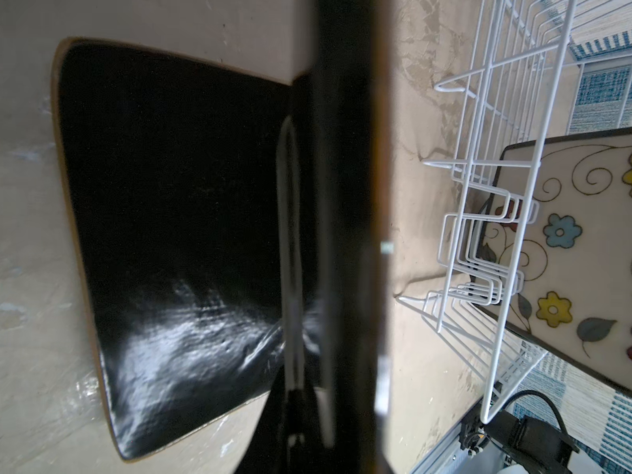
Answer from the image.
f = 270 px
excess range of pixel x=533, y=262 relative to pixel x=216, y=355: 5.5 inches
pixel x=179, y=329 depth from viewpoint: 6.2 inches
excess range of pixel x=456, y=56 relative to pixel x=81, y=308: 6.3 inches
